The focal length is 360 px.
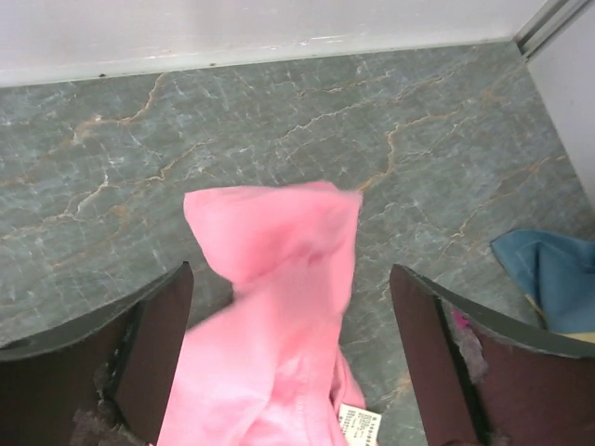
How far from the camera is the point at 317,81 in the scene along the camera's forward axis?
38.0cm

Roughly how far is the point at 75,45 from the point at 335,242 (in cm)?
28.7

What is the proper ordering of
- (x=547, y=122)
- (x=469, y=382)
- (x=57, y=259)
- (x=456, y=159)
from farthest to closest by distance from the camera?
(x=547, y=122) → (x=456, y=159) → (x=57, y=259) → (x=469, y=382)

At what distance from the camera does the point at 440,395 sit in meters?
0.10

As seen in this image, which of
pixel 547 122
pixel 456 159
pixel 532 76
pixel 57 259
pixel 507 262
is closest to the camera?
pixel 57 259

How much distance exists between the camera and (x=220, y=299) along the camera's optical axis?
304mm

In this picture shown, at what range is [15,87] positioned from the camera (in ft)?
1.07

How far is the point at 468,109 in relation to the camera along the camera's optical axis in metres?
0.40

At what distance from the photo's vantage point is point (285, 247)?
0.990 ft

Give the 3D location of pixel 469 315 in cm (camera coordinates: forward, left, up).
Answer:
(9.2, -4.4, -2.3)

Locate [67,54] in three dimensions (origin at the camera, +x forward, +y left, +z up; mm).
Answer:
(325, 207, 153)

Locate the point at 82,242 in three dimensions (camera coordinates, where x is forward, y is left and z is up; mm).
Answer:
(299, 177, -16)

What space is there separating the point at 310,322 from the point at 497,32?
1.406 ft

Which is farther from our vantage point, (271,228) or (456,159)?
(456,159)

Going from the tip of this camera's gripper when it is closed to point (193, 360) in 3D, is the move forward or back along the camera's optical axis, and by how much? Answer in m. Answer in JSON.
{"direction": "forward", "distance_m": 0.118}

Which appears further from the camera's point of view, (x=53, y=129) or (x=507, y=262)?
(x=507, y=262)

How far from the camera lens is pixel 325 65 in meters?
0.39

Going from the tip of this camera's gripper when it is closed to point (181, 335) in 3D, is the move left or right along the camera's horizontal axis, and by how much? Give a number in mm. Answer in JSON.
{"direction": "left", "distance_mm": 39}

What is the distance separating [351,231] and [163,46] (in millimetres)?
249

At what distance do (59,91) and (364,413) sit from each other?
0.39 metres

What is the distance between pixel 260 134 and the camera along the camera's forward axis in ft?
1.16

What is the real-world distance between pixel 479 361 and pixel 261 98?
13.13 inches

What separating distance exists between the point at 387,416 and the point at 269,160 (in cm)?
24.7

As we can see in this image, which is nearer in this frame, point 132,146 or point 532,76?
point 132,146

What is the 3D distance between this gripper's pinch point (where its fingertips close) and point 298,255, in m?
0.15

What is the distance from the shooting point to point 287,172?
34.6 cm

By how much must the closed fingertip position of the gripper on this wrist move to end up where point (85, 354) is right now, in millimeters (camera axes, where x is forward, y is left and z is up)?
(-77, 40, -6)
